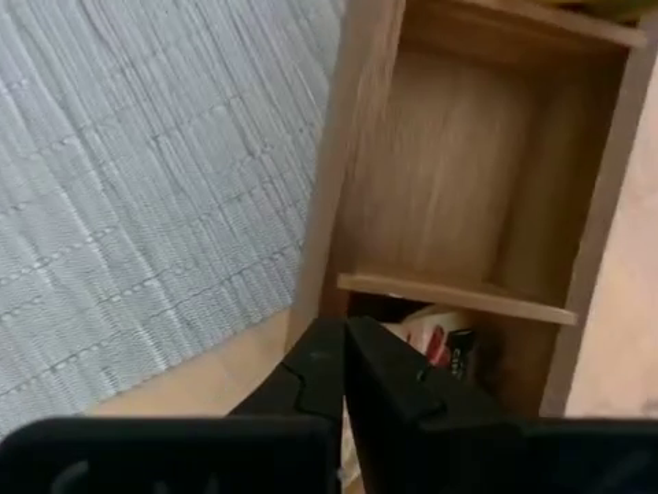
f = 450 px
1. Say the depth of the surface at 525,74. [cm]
15.8 centimeters
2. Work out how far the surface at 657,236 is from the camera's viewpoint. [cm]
17.9 centimeters
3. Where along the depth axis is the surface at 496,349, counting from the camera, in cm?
15.9 centimeters
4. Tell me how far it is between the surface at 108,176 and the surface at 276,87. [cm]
6.4 centimeters
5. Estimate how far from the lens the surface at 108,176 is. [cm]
14.4 centimeters
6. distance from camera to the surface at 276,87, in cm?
15.0 centimeters
